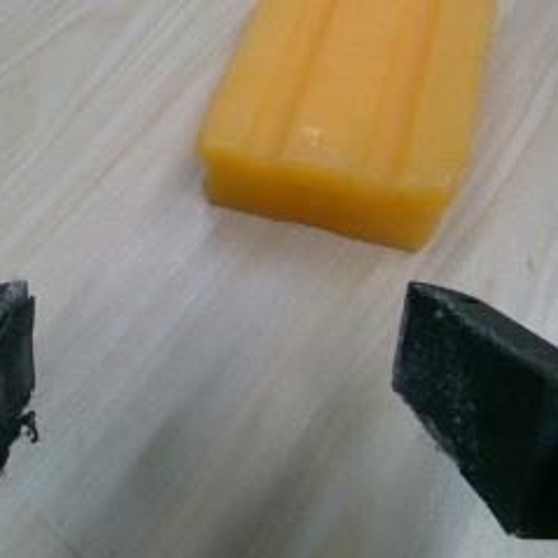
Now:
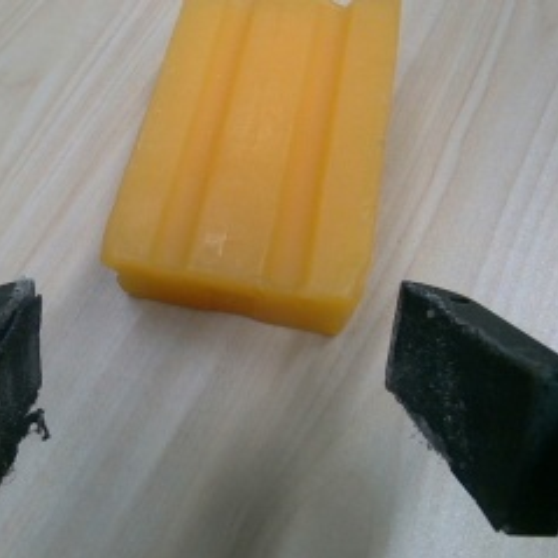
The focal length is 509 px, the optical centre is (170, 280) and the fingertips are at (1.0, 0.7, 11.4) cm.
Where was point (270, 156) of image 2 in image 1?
[369, 66]
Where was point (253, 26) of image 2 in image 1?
out of view
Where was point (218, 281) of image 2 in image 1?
[311, 169]
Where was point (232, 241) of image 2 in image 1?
[327, 135]
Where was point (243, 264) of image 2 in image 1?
[339, 155]
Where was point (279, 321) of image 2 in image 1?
[359, 233]
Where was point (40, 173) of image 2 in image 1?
[128, 94]
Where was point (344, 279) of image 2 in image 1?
[441, 172]
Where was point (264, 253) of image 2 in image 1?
[360, 147]
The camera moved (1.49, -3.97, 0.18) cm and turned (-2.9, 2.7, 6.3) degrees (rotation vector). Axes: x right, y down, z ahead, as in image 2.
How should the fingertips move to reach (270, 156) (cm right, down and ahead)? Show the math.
Same point in image 1: (369, 66)
Lens distortion: small
With the camera's turn undone = (369, 66) rotated by (2.9, -2.7, -6.3) degrees = (320, 19)
Shift in y = 19 − 156 = -137 px
Pixels from centre = 19 − 280 = -261 px
Depth = (focal length × move down − pixels from centre × move ahead) ÷ shift = (509 × (-3.97) − (-261) × 0.18) ÷ (-137) = (-2020.73 − (-46.98)) ÷ (-137) = -1973.75 ÷ (-137) = 14.4 cm
Right of the camera = (x − centre x) × depth ÷ focal length = (270 − 170) × 14.4 ÷ 509 = 2.8 cm
Down from the camera = (y − centre y) × depth ÷ focal length = (156 − 280) × 14.4 ÷ 509 = -3.5 cm
From the fingertips = (right, down, depth) − fingertips = (2.8, -3.5, 14.4) − (1.0, 0.7, 11.4) = (1.8, -4.2, 3.0) cm
Is that point where the fingertips would close? no
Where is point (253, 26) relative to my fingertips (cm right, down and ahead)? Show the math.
Same point in image 1: out of view, so can't triangulate
Depth ≈ 16.0 cm
Right of the camera = (x − centre x) × depth ÷ focal length = (253 − 170) × 16.0 ÷ 509 = 2.6 cm
Down from the camera = (y − centre y) × depth ÷ focal length = (26 − 280) × 16.0 ÷ 509 = -8.0 cm
From the fingertips = (right, down, depth) − fingertips = (2.6, -8.0, 16.0) − (1.0, 0.7, 11.4) = (1.6, -8.7, 4.6) cm
Is that point where the fingertips would close? no
